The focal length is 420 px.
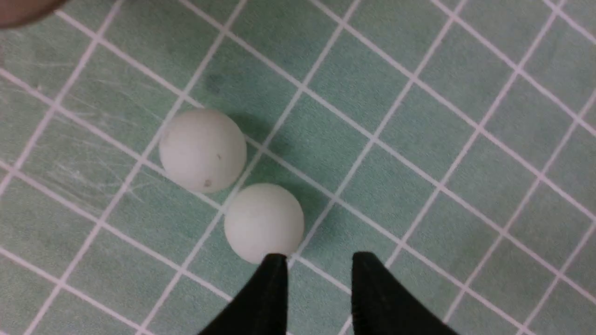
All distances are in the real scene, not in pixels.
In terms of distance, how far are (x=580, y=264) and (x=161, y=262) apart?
0.249 m

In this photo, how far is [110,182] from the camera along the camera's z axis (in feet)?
0.719

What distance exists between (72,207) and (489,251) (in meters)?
0.233

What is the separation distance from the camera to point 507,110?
0.798 feet

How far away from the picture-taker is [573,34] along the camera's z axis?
0.798 ft

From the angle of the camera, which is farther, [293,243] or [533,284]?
[533,284]

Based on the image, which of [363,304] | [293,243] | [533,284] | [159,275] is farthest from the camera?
[533,284]

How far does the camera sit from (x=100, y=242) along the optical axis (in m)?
0.223

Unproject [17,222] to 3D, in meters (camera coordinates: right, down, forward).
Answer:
(-0.147, 0.024, 0.215)

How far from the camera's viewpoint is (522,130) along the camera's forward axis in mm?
246

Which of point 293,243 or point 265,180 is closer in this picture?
point 293,243

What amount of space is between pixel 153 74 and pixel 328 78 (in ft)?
0.297

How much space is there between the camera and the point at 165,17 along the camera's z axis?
21.2 cm

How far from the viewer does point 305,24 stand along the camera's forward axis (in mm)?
222

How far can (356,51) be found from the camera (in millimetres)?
227

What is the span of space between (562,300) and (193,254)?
0.225 meters

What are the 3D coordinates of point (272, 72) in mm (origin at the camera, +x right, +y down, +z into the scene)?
(-18, -54, 223)

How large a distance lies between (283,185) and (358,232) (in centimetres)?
5.1

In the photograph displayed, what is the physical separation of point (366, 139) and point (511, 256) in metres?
0.114

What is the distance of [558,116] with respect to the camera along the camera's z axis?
248 millimetres

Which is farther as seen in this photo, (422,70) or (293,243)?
(422,70)

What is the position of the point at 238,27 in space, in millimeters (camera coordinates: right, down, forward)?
(-35, -76, 217)

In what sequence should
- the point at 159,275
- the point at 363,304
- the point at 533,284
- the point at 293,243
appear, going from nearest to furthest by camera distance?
the point at 363,304 < the point at 293,243 < the point at 159,275 < the point at 533,284
